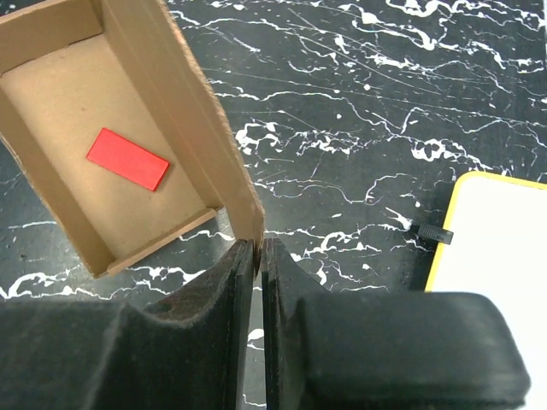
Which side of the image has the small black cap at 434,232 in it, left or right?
right
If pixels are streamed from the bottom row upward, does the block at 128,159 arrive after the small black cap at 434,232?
yes
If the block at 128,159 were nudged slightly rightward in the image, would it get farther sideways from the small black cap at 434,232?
no
